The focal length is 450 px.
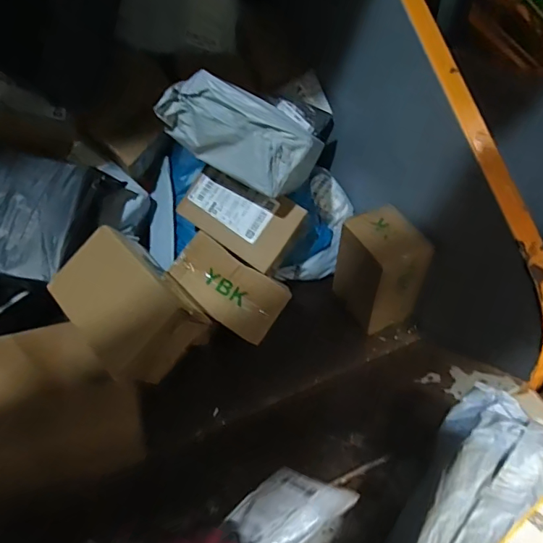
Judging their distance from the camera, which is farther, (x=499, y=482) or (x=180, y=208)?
(x=180, y=208)

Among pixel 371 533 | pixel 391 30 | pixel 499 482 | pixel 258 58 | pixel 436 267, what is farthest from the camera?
pixel 258 58

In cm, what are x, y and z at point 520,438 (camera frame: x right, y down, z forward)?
(23.8, 16.0, 43.3)

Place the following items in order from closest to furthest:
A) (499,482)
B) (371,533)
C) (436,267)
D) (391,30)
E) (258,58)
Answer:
(499,482)
(371,533)
(391,30)
(436,267)
(258,58)

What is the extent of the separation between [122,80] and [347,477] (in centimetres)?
68.4

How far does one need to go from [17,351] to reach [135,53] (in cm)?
50.2

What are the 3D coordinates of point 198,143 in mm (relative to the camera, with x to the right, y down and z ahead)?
(-96, -168, 595)

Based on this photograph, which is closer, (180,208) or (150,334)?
(150,334)

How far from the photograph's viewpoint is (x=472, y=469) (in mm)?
424

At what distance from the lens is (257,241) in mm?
673

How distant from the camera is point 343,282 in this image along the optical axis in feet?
2.580

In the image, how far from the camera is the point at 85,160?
2.471ft

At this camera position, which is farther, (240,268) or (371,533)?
(240,268)

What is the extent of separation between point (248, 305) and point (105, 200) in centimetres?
30.0

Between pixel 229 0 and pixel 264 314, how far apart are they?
598 mm

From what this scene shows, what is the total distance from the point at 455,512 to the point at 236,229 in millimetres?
448

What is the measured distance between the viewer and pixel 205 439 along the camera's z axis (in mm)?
633

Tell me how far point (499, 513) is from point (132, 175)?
0.703 meters

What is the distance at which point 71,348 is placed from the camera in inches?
23.21

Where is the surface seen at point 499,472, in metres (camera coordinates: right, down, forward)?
(0.211, 0.186, 0.419)

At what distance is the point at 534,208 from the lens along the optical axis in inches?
45.58

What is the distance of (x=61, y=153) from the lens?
0.677m

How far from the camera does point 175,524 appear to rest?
0.500m
